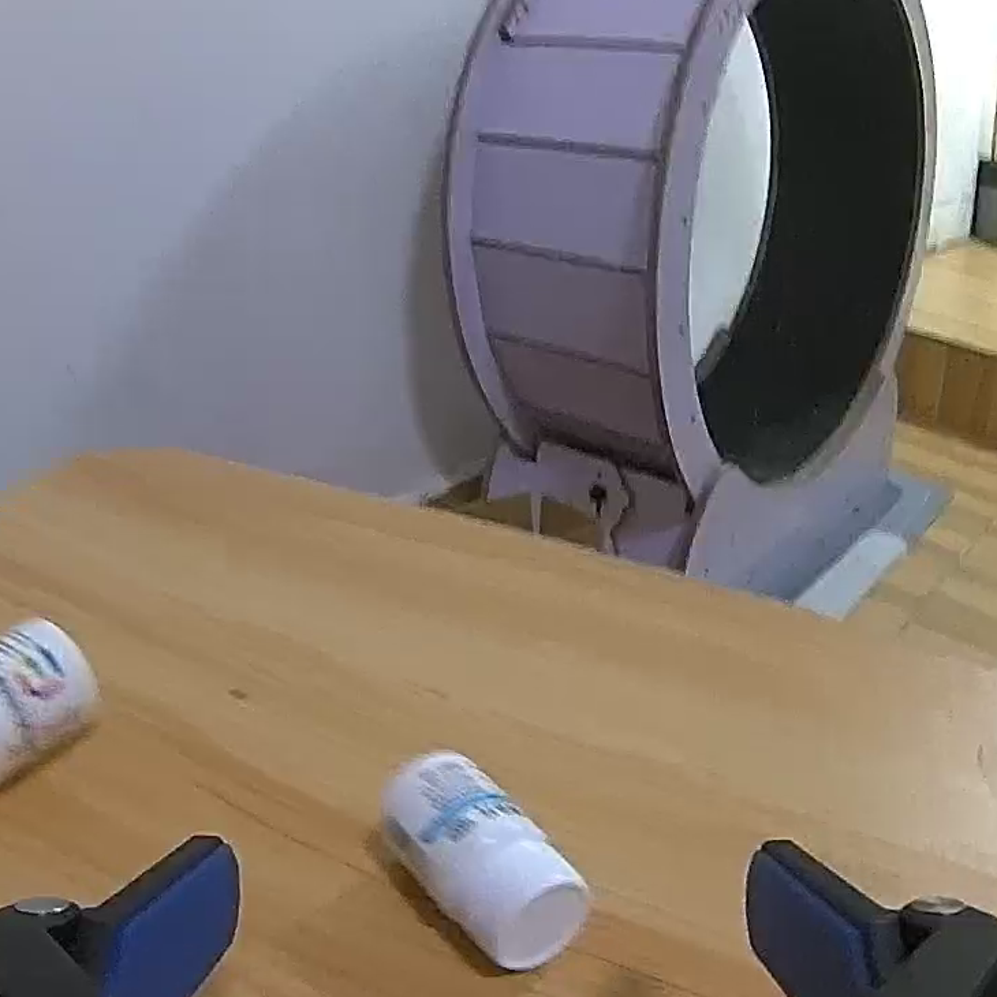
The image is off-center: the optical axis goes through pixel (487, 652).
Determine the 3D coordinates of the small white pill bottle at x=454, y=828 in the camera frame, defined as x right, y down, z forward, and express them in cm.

(-0.8, 4.5, 20.7)

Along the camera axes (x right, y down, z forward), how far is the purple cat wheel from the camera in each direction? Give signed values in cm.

(10.7, -55.3, 91.0)

